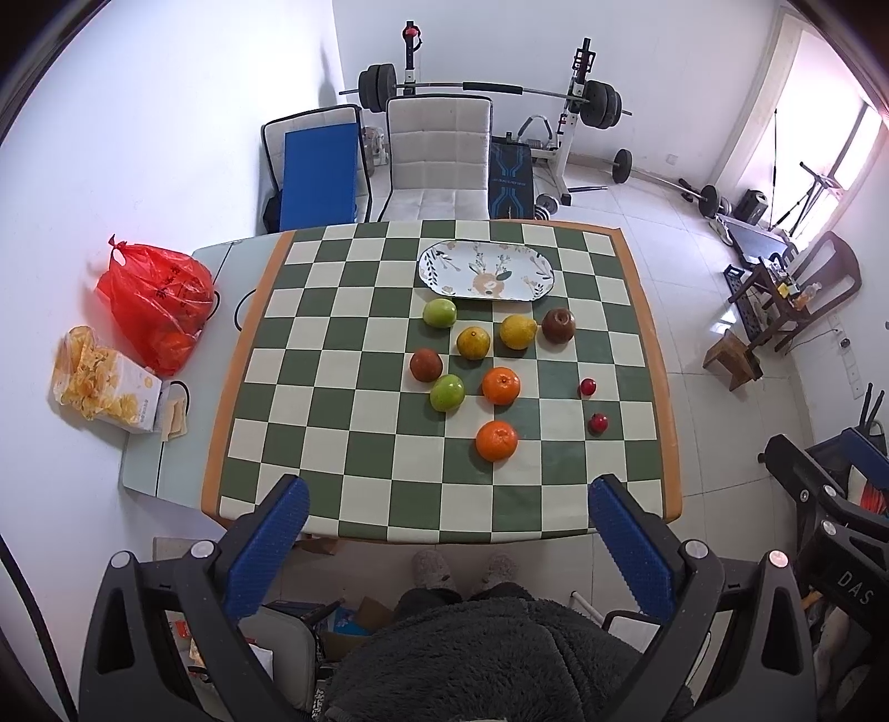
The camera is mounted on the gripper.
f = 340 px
Can you estimate how far the flowered oval plate at (487, 271) is from the barbell rack at (578, 106)?
[A] 173.3 centimetres [B] 83.5 centimetres
Answer:
[A] 173.3 centimetres
What's the physical length of the flowered oval plate?
[A] 98.1 centimetres [B] 28.5 centimetres [C] 52.9 centimetres
Answer:
[B] 28.5 centimetres
Work out how far the flowered oval plate is from the camera's viewpoint.
[A] 102.1 centimetres [B] 69.0 centimetres
Answer:
[B] 69.0 centimetres
Tell me: the green-and-white checkered table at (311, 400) or the barbell rack, which is nearer the camera?
[A] the barbell rack [B] the green-and-white checkered table
Answer:
[B] the green-and-white checkered table
